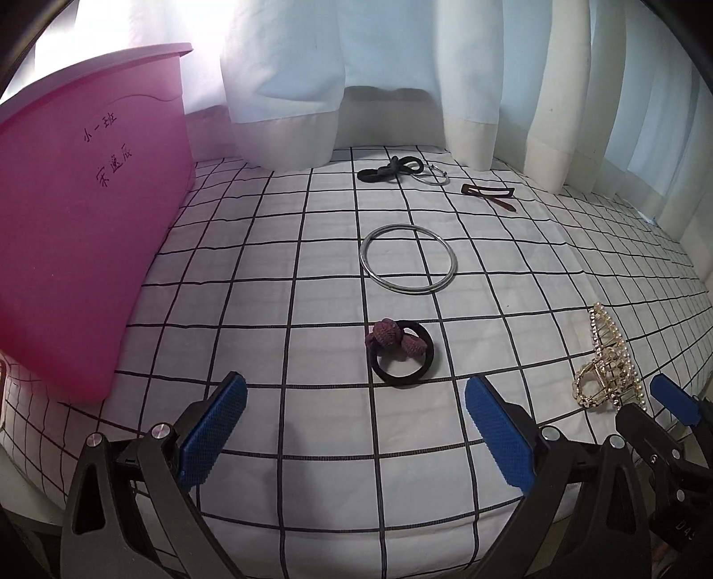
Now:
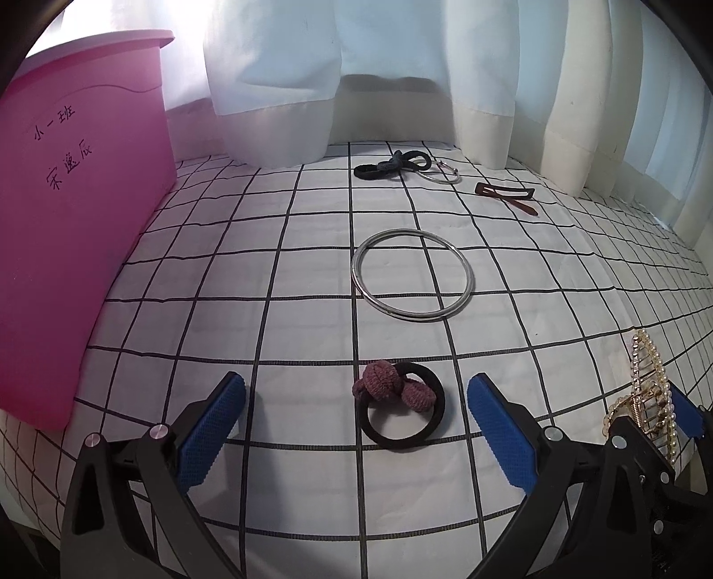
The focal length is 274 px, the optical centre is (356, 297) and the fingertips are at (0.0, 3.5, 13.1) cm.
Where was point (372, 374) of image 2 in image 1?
[380, 327]
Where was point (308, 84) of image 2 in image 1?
[317, 98]
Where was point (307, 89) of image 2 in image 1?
[316, 102]
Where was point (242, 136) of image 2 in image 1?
[257, 142]
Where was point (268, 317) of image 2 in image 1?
[295, 292]
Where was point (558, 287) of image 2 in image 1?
[529, 270]
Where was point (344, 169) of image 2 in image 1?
[348, 173]
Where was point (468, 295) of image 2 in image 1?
[451, 275]
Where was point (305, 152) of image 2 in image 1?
[314, 158]
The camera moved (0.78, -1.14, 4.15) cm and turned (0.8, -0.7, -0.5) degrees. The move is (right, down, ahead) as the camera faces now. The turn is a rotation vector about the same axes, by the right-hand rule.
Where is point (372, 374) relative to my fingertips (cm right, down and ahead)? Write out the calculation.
Match in image 1: (380, 327)
Lens distortion: small
Corrected for the turn = (380, 327) rotated by (-0.8, 0.7, 0.5) degrees = (383, 331)
Disparity in y = 331 - 374 = -43 px
Pixels from centre = 331 - 297 = 34 px
Depth = (focal length * move down - pixels from centre * move ahead) / disparity = (274 * (-1.14) - 34 * 4.15) / (-43) = (-312.36 - 141.1) / (-43) = -453.46 / (-43) = 10.5 cm
Right of the camera = (x - centre x) * depth / focal length = (372 - 356) * 10.5 / 274 = 0.6 cm
Down from the camera = (y - centre y) * depth / focal length = (374 - 297) * 10.5 / 274 = 3.0 cm
Offset = (right, down, depth) - fingertips = (0.6, 3.0, 10.5) - (0.0, 3.5, 13.1) = (0.6, -0.5, -2.6) cm
Between the fingers? maybe
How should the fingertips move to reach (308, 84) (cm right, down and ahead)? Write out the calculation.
Match in image 1: (317, 98)
Lens distortion: too large to triangulate
Estimated depth ≈ 19.7 cm
Right of the camera ≈ -4.5 cm
Down from the camera ≈ -20.1 cm
Offset = (right, down, depth) - fingertips = (-4.5, -20.1, 19.7) - (0.0, 3.5, 13.1) = (-4.5, -23.6, 6.6) cm
Between the fingers? no
